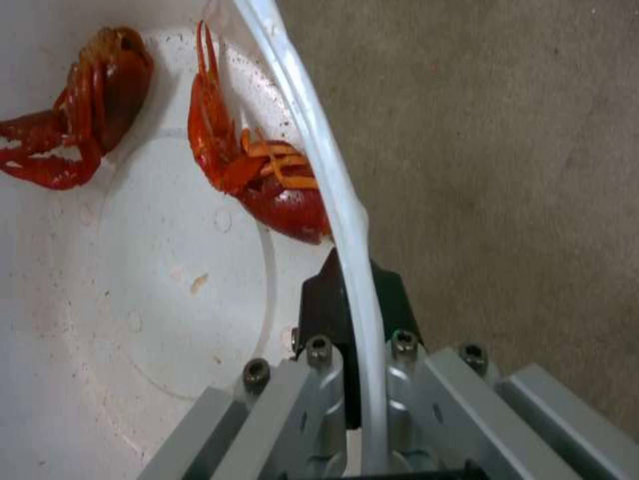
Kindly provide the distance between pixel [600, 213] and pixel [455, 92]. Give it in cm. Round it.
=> 32 cm
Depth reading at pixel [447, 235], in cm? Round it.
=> 70 cm
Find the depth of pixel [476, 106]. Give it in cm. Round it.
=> 63 cm
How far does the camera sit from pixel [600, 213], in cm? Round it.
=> 61 cm
